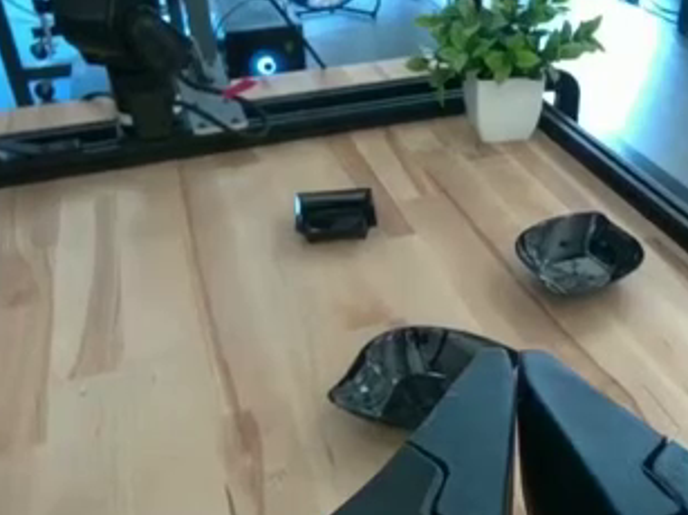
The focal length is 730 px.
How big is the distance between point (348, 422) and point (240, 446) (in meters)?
0.060

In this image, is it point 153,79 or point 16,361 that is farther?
point 153,79

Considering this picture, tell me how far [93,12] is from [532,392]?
619 millimetres

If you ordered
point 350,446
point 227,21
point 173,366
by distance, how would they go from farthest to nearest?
point 227,21
point 173,366
point 350,446

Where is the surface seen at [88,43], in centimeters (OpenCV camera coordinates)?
(-21.1, -18.1, 65.6)

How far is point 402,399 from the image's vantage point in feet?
1.355

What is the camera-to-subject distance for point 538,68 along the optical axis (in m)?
0.639

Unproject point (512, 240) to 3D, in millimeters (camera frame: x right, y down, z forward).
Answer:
(132, -13, 559)

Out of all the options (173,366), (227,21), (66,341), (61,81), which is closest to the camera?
(173,366)

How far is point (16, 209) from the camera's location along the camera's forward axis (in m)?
0.655

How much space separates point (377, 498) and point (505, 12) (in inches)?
24.59

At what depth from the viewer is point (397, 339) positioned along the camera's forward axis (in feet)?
1.427

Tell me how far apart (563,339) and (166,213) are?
0.345 m

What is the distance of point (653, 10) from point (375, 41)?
1.642 meters

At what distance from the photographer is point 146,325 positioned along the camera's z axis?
0.509 m

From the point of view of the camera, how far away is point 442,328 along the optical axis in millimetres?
437

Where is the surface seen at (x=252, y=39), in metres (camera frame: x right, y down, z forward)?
(-0.263, -0.652, 2.248)

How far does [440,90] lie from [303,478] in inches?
17.01

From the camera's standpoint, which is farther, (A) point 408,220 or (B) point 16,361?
(A) point 408,220

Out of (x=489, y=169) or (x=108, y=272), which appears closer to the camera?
(x=108, y=272)

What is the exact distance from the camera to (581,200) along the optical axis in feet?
1.967

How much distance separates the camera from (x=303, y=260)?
55.8 centimetres

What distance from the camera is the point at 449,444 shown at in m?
0.073
